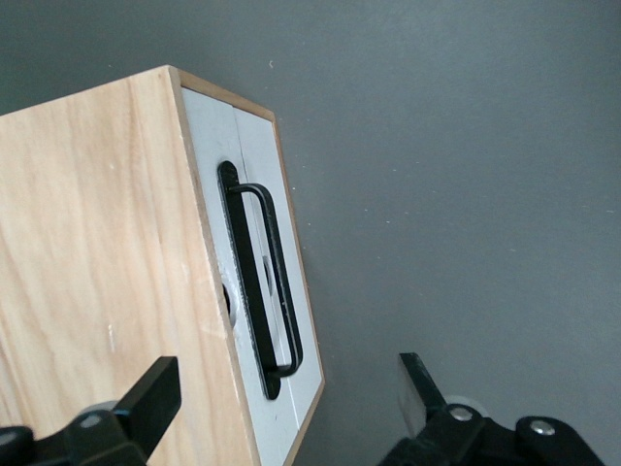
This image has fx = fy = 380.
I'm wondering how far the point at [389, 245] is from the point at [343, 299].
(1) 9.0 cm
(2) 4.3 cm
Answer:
1
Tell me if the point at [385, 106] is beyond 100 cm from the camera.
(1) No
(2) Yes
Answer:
1
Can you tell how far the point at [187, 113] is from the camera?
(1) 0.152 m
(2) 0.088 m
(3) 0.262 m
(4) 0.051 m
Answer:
3
